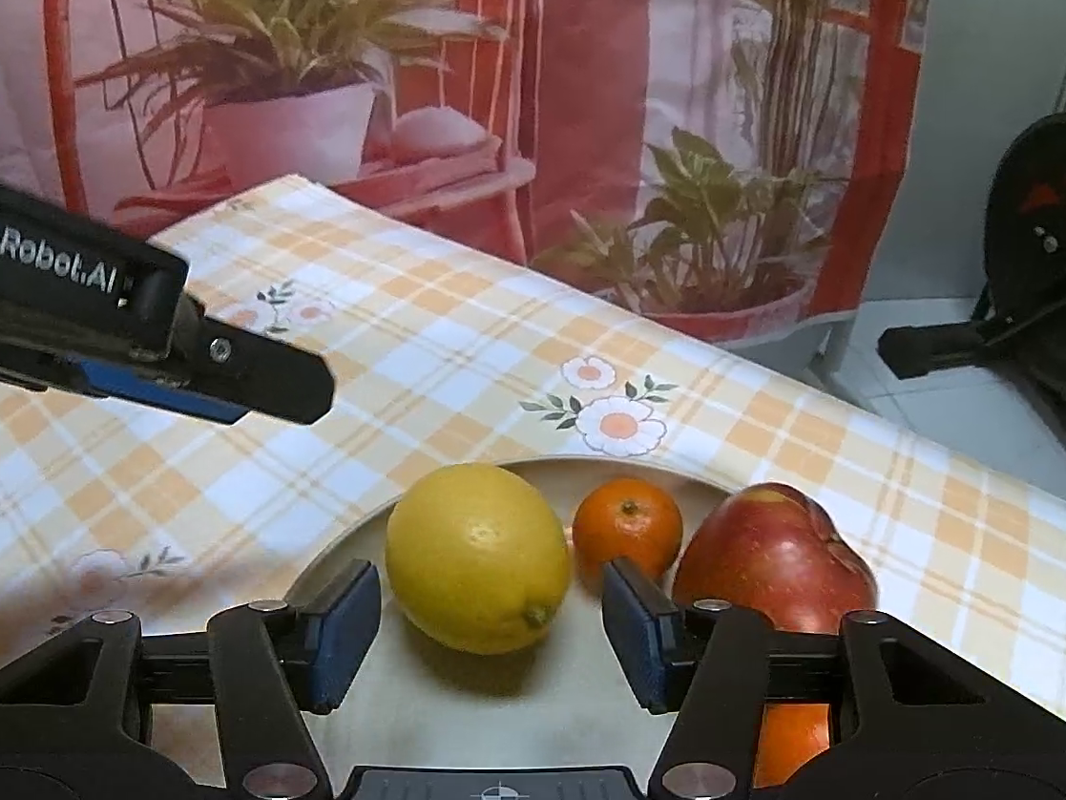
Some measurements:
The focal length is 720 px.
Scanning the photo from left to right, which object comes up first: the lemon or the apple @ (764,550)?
The lemon.

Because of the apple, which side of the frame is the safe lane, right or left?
Left.

